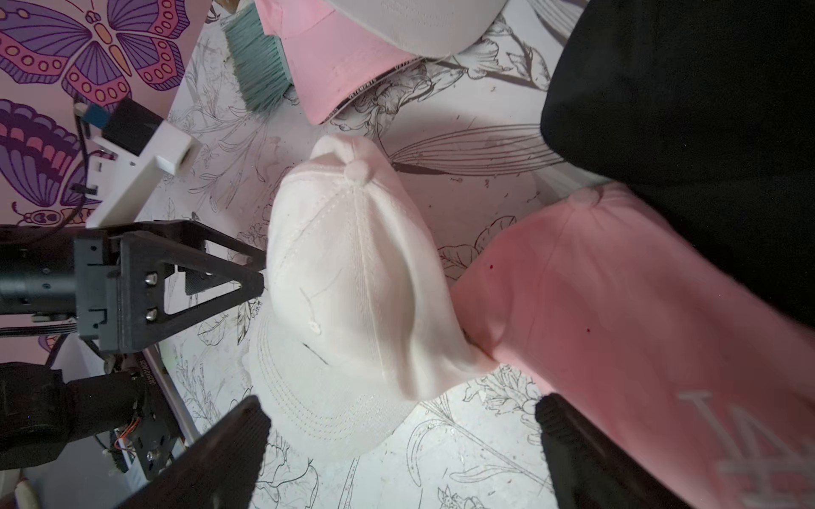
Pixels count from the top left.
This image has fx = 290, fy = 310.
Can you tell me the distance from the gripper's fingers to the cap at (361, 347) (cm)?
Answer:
around 4.1 centimetres
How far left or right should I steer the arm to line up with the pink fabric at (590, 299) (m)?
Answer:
0.104 metres right
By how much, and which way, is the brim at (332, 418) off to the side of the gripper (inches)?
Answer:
2.3 inches left
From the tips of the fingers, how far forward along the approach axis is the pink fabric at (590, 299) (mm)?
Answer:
around 69 millimetres
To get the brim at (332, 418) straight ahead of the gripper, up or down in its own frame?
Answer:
down
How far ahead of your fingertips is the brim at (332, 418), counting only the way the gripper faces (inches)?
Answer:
around 3.8 inches
